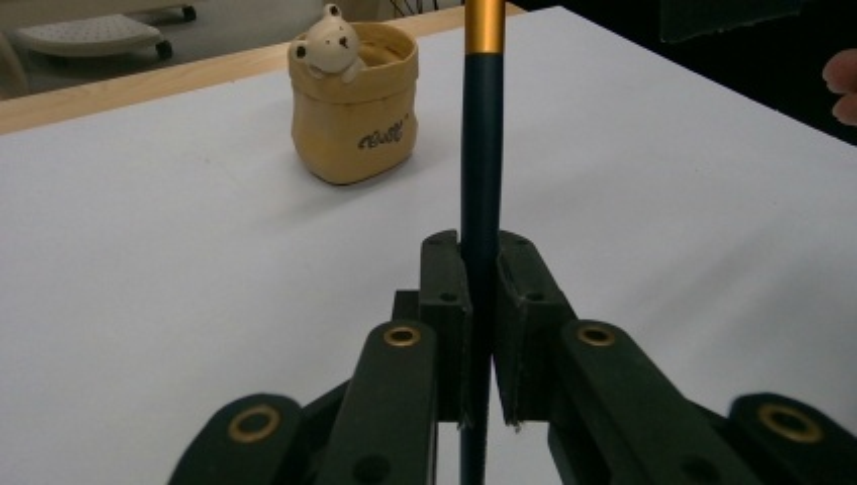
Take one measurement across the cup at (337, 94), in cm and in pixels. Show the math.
Actual span ≈ 7.3 cm
Opposite edges: (294, 94), (415, 94)
Apparent span = 415 − 294 = 121 px
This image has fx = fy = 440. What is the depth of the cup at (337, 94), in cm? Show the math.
Distance = focal length × actual span ÷ apparent span = 440 × 7.3 ÷ 121 = 26.5 cm
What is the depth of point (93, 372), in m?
0.20
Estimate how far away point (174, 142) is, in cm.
31.1
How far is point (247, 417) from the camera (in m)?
0.06
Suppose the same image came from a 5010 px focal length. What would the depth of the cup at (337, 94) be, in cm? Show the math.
Distance = focal length × actual span ÷ apparent span = 5010 × 7.3 ÷ 121 = 302.3 cm
